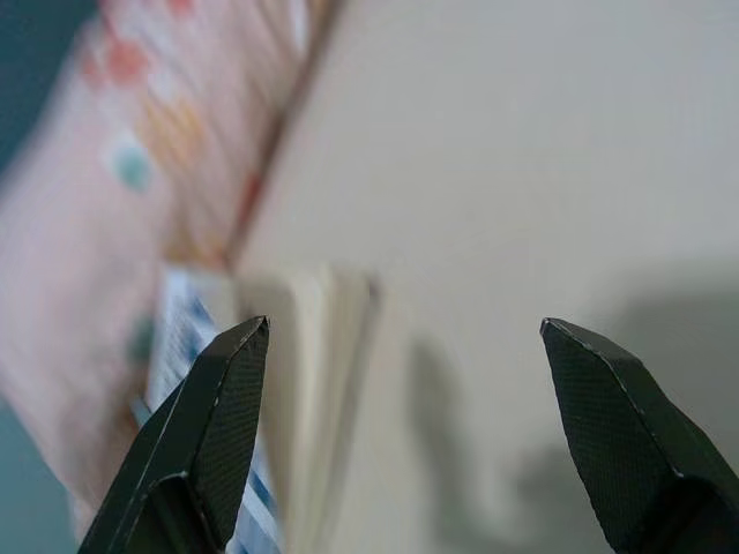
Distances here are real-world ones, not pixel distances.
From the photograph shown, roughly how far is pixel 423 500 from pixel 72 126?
0.381 m

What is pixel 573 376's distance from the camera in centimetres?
9.6

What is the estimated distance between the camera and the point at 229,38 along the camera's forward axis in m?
0.381

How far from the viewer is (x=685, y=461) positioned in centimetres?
6.6

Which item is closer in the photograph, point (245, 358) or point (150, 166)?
point (245, 358)

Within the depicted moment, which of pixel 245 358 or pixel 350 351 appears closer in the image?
pixel 245 358

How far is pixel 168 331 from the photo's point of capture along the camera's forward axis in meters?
0.340

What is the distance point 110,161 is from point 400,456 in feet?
0.998

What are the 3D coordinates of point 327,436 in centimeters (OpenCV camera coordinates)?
(-1.9, 7.1, 19.7)

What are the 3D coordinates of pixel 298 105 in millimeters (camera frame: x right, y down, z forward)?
(-58, -130, 373)

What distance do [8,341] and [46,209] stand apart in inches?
3.80

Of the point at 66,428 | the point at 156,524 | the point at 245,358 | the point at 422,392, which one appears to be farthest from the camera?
the point at 66,428

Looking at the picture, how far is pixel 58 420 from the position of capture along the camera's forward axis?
32.2 cm

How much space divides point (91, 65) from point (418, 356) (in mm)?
395

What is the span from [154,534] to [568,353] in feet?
0.264

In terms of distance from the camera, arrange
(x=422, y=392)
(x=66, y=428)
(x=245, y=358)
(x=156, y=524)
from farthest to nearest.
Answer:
(x=66, y=428) → (x=422, y=392) → (x=245, y=358) → (x=156, y=524)

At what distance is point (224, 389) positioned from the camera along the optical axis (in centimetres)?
7.9

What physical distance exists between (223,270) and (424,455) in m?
0.238

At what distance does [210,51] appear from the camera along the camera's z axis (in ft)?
1.230

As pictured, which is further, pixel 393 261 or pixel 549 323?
pixel 393 261

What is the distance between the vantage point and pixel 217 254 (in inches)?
14.47

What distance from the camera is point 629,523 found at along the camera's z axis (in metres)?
0.076

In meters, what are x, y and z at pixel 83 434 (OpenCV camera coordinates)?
(-0.211, 0.122, 0.340)
